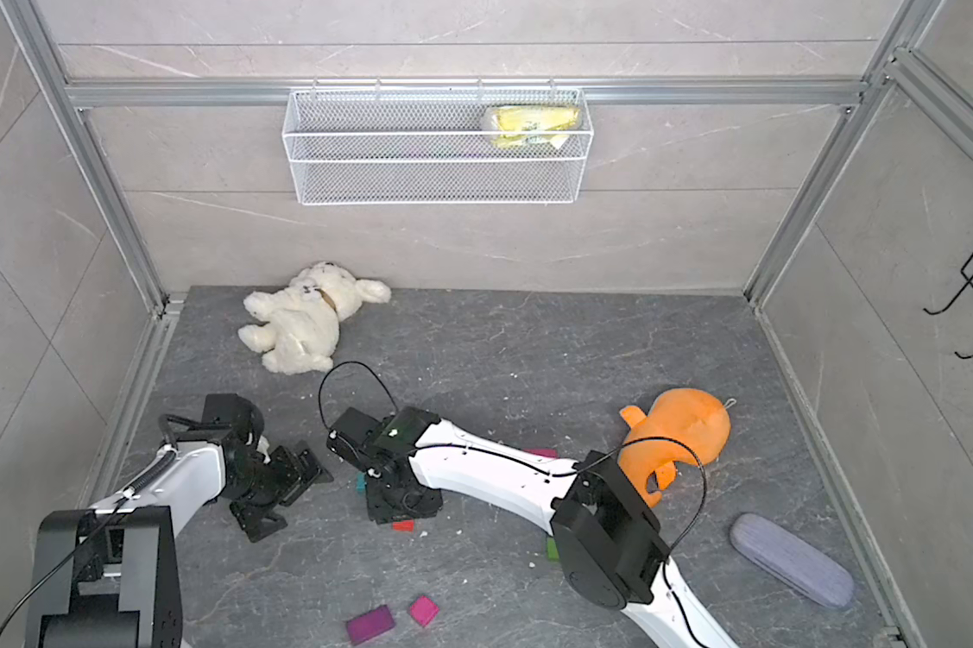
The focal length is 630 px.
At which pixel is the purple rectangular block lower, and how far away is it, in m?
(363, 627), 0.837 m
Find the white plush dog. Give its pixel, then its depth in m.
(294, 331), 1.043 m
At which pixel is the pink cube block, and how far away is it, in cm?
(424, 611), 84.6 cm
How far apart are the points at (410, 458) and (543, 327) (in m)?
0.585
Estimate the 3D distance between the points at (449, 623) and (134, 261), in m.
0.853
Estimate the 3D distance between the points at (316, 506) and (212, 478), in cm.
32.1
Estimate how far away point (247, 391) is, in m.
1.095
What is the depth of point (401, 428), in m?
0.712
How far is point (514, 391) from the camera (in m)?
1.095
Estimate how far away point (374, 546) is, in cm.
91.3
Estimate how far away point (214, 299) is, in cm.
124.0
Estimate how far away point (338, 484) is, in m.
0.972
